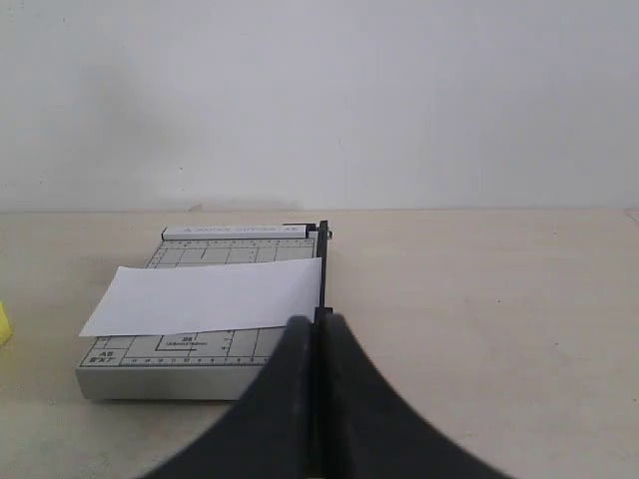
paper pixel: <205, 295>
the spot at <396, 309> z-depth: 49.3 centimeters
